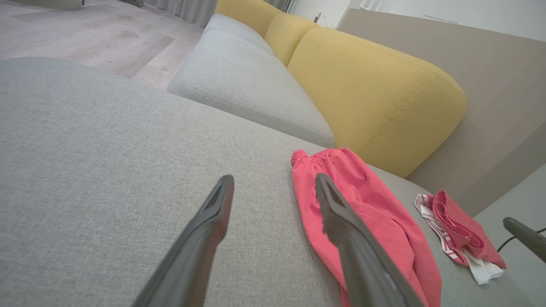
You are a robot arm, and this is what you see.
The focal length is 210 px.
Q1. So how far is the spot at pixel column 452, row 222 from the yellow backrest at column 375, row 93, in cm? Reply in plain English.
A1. Measured point to point, the spot at pixel column 452, row 222 and the yellow backrest at column 375, row 93 are 46.4 cm apart.

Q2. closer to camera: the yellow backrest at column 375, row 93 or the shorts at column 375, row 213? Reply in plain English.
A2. Of the yellow backrest at column 375, row 93 and the shorts at column 375, row 213, the one in front from the camera's view is the shorts.

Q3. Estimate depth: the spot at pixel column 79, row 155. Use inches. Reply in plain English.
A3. In this image, the depth of the spot at pixel column 79, row 155 is roughly 7.7 in.

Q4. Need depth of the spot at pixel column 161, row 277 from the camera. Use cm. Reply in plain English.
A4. The range from the camera to the spot at pixel column 161, row 277 is 5.7 cm.

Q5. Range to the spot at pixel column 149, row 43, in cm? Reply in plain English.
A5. In this image, the depth of the spot at pixel column 149, row 43 is roughly 158.4 cm.

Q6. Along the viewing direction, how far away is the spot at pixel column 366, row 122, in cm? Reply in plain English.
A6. The z-distance from the camera to the spot at pixel column 366, row 122 is 70.3 cm.

